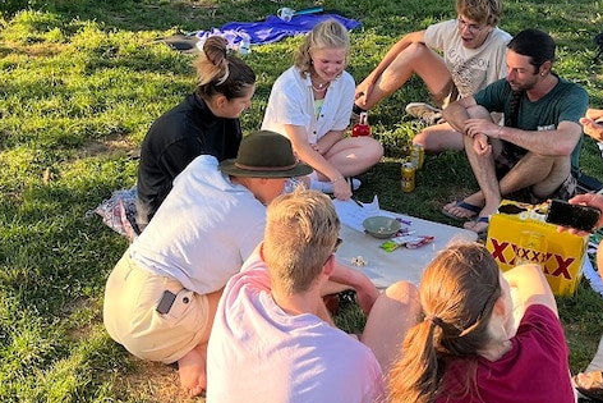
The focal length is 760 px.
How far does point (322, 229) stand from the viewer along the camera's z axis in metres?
2.32

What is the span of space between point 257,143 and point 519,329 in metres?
1.28

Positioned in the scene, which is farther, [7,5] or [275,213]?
[7,5]

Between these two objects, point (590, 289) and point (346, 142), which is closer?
point (590, 289)

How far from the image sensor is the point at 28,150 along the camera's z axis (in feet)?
16.8

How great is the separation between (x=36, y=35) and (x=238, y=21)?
1924 millimetres

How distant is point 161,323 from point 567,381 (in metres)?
1.57

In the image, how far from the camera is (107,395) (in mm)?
3202

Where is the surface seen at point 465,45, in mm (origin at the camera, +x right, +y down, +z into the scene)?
(1064, -1010, 4943)

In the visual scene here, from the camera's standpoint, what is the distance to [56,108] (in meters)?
5.75

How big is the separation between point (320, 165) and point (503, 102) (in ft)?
3.87

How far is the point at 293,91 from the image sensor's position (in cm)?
444

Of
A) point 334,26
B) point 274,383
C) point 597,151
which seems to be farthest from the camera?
point 597,151

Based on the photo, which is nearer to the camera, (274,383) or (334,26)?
(274,383)

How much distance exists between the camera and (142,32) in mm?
7282

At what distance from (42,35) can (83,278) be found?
12.9 feet

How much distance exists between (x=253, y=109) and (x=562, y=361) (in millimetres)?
3909

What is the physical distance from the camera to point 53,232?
4.27 m

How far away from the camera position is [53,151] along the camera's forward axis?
515cm

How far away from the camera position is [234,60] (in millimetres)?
3591

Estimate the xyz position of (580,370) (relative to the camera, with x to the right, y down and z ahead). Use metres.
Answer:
(1.25, 0.75, 3.39)

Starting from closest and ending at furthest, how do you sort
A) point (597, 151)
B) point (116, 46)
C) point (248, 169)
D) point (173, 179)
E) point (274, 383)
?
point (274, 383)
point (248, 169)
point (173, 179)
point (597, 151)
point (116, 46)

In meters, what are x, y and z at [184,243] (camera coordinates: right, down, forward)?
(-0.46, 0.17, 3.00)
